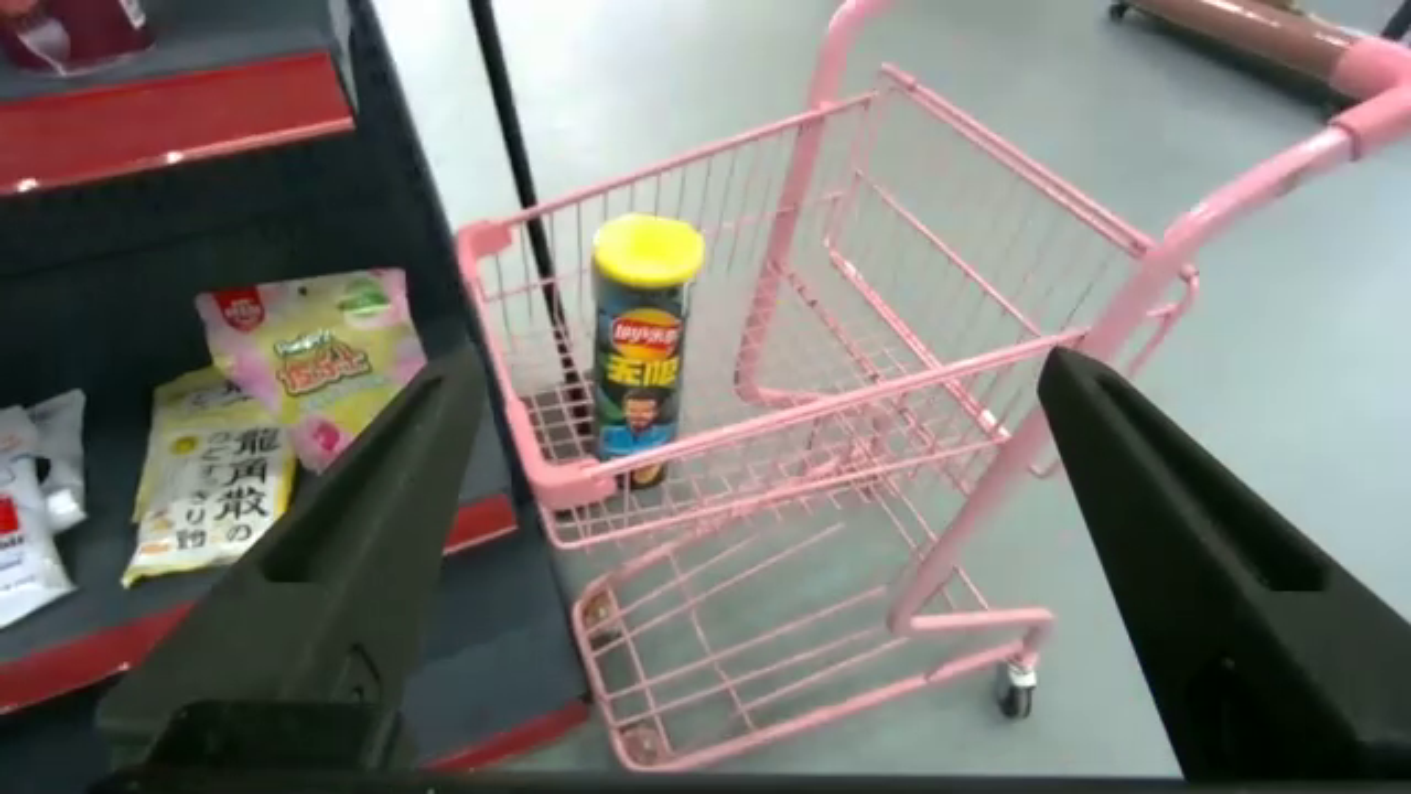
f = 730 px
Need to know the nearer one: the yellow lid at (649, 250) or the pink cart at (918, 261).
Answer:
the yellow lid
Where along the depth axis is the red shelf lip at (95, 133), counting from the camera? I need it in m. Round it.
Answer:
around 0.37 metres
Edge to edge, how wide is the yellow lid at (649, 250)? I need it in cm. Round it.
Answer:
around 7 centimetres
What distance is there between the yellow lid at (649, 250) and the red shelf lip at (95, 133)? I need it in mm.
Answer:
around 292 millimetres
